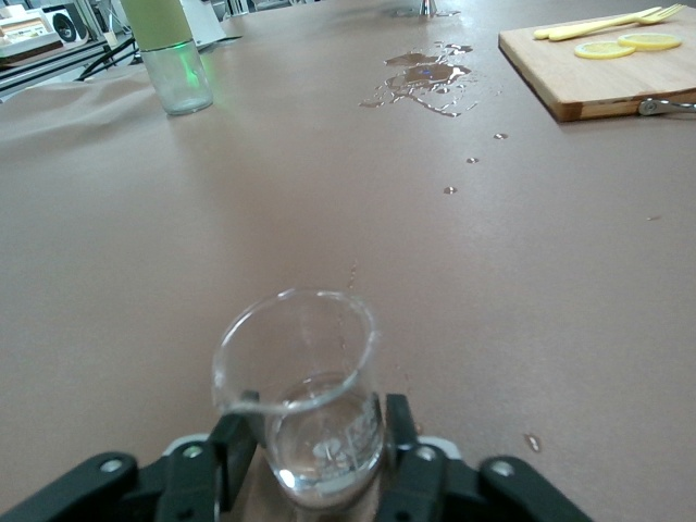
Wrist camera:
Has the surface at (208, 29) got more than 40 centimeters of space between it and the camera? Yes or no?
Yes.
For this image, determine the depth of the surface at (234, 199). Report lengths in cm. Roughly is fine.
About 34 centimeters.
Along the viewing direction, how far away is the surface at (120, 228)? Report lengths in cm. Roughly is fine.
About 33 centimeters.
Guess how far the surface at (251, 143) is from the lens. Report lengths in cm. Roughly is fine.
About 45 centimeters.
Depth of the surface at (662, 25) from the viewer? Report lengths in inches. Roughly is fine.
About 20 inches.
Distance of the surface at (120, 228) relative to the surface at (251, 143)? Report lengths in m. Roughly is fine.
About 0.17 meters.
